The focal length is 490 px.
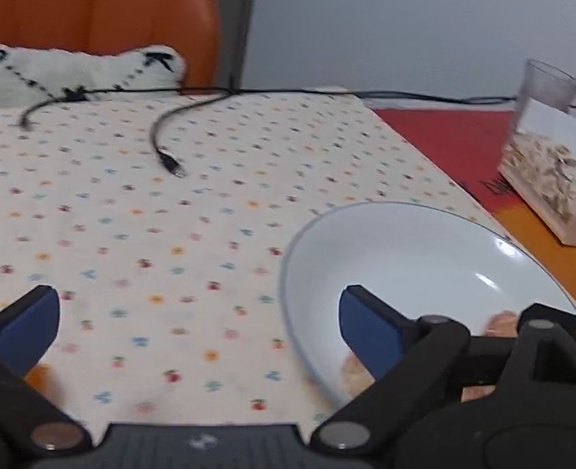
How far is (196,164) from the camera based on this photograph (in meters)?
0.40

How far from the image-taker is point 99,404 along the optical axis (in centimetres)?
21.3

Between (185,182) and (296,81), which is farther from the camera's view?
(296,81)

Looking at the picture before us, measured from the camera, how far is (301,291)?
0.27 m

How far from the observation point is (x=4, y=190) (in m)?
0.32

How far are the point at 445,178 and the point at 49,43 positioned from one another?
679mm

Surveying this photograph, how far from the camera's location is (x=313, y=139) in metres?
0.48

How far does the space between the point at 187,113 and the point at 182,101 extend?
29 mm

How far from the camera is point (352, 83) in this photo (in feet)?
4.31

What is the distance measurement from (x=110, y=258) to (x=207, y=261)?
6.2 centimetres

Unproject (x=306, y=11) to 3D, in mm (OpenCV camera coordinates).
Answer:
(74, -690, 1426)

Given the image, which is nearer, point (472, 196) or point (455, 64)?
point (472, 196)

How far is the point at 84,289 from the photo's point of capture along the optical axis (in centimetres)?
26.7

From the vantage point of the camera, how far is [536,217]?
18.45 inches

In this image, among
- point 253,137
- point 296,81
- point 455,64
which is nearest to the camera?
point 253,137

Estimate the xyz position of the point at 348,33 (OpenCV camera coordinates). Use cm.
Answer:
(18.5, -55.2, 128.6)

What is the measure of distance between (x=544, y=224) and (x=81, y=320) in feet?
1.43

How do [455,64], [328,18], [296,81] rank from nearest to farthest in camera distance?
[455,64], [328,18], [296,81]

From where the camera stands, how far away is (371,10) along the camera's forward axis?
118.7 centimetres

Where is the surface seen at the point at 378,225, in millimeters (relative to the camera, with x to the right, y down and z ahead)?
(62, -5, 333)

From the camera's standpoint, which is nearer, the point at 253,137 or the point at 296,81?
the point at 253,137

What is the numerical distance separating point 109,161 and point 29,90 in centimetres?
38.7

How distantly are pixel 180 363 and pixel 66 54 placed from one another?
63.2 centimetres
